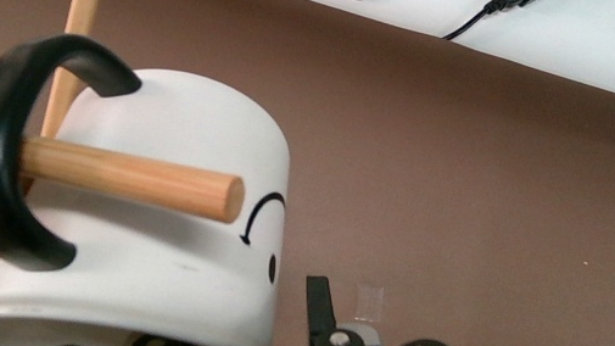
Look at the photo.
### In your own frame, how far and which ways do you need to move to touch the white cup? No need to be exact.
23 millimetres left; 29 millimetres up; 43 millimetres back

